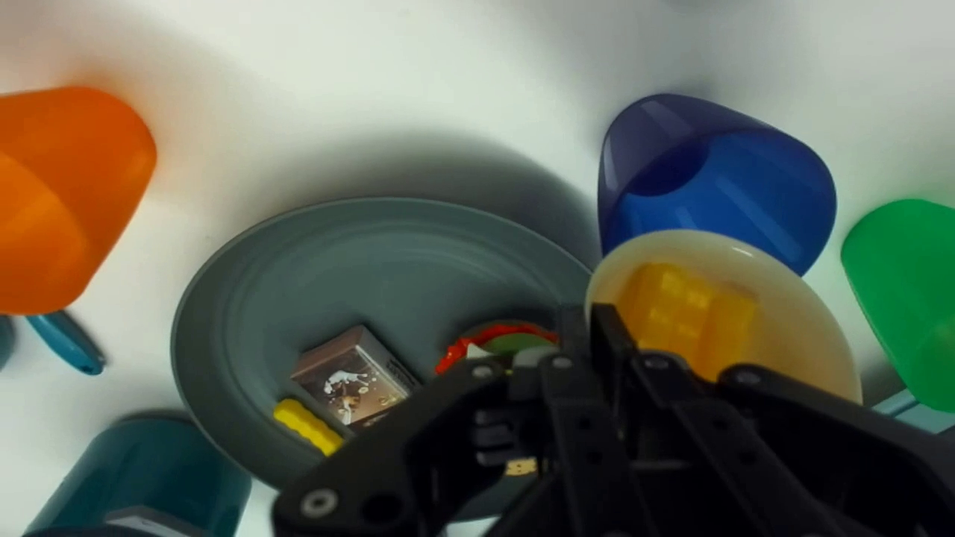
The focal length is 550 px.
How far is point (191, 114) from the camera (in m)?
0.250
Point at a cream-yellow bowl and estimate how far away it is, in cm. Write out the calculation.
Position in the image: (809, 338)
Opposite edges: (608, 255), (858, 373)
Apparent size = sqrt((858 - 608)**2 + (373 - 255)**2) = 276 px
True size ~ 8.1 cm
Distance = focal length * true size / apparent size = 550 * 8.1 / 276 = 16.1 cm
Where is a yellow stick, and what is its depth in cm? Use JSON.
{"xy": [307, 425], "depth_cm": 33.5}
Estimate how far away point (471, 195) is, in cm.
27.2
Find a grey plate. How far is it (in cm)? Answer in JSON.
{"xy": [358, 253], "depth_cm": 28.1}
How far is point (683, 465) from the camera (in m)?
0.096
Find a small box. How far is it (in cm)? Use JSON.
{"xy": [357, 376], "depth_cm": 29.8}
